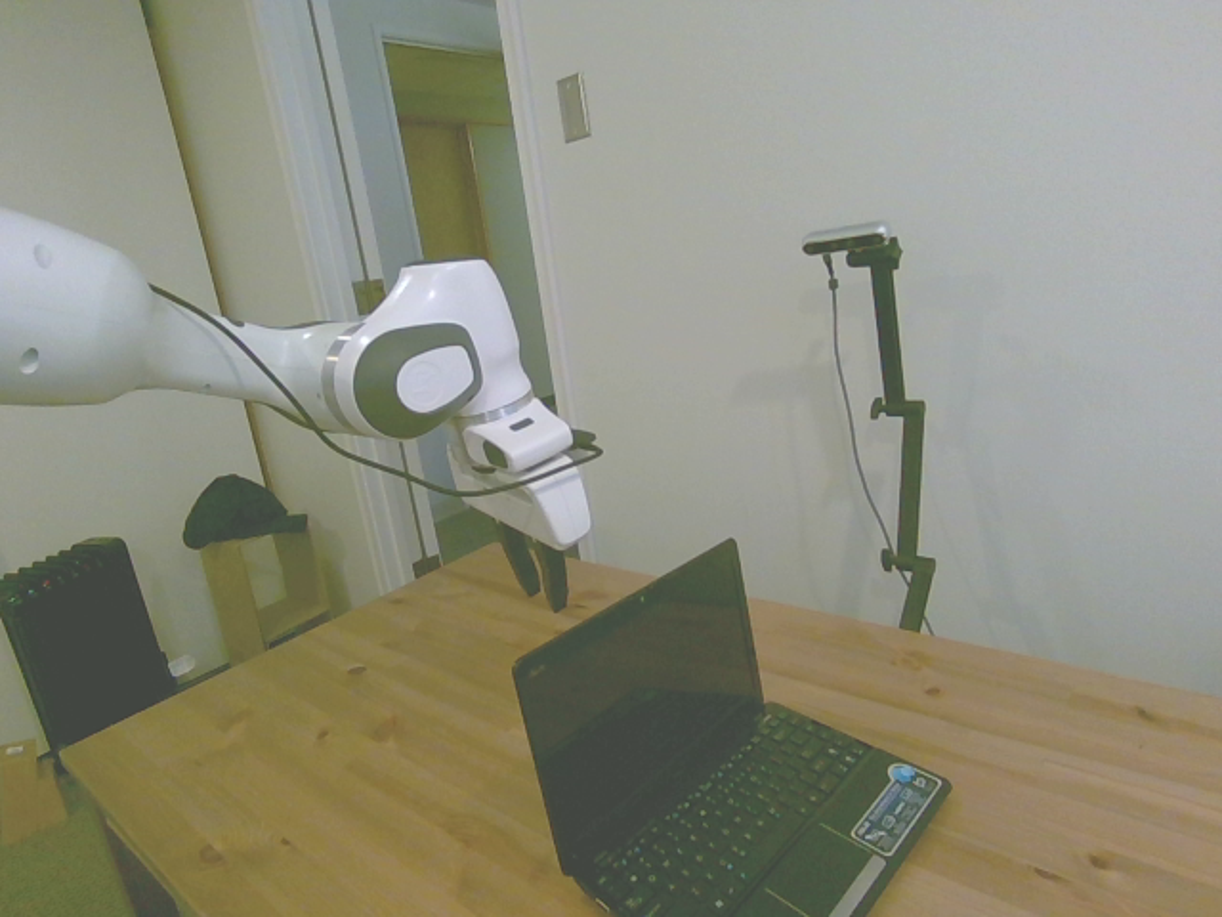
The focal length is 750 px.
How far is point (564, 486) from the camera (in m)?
0.64
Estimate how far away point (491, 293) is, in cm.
62.5
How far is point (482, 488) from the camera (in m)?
0.73
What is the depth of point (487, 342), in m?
0.62
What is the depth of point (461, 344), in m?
0.59
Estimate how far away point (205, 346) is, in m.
0.56
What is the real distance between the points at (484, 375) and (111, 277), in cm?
26.6
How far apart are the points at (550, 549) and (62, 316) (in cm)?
41.4
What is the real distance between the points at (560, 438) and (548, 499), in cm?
5.3
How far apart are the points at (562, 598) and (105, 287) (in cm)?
45.5
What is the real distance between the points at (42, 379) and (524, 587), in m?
0.47
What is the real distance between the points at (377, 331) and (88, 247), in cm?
18.7
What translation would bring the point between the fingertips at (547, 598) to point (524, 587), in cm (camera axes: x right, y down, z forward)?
-2.5, -1.0, 1.2
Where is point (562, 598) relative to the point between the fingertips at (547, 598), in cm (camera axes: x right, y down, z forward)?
1.8, -0.6, -3.3
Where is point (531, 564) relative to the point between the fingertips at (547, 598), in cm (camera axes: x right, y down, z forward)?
-1.7, -3.3, 1.2
